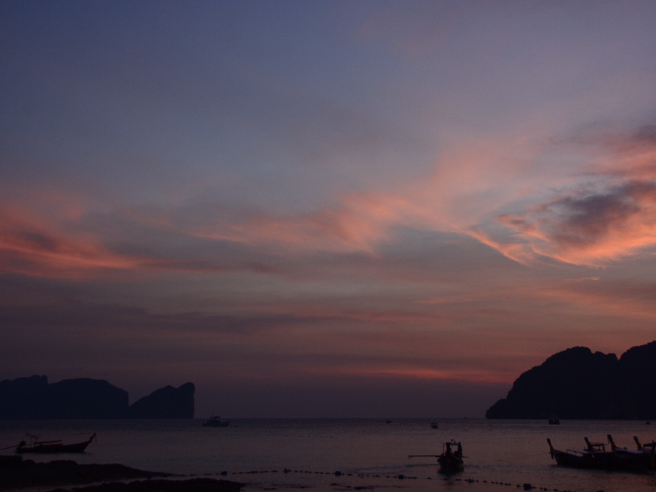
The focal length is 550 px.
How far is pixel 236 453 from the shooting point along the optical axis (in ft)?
251

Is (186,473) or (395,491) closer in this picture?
(395,491)

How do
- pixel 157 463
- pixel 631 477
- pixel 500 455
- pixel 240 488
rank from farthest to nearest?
pixel 500 455, pixel 157 463, pixel 631 477, pixel 240 488

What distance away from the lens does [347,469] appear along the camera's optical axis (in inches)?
2190

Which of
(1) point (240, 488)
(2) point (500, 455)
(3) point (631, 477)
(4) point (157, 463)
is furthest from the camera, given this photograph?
(2) point (500, 455)

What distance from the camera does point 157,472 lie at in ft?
165

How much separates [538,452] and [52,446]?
68.5 meters

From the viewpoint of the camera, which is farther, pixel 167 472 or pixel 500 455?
pixel 500 455

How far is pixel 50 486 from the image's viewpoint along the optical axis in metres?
39.3

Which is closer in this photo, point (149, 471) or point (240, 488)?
point (240, 488)

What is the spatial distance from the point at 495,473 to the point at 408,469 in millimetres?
8703

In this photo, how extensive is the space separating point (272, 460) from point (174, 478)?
69.4 feet

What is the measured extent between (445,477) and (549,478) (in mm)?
9107

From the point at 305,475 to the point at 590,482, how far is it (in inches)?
960

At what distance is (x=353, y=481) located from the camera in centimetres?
4534

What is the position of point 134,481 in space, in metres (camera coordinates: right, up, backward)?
(-14.04, -17.06, -39.87)

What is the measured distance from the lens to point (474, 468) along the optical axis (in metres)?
57.1

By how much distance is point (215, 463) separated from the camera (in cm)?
6236

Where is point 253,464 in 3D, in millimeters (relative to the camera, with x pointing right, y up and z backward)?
(-8191, -23982, -60199)

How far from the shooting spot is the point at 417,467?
190 ft

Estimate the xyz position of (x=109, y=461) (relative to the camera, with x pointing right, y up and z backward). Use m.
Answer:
(-25.47, -25.15, -64.08)

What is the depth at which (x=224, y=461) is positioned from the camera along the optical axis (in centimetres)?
6479

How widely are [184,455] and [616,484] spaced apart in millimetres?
51773
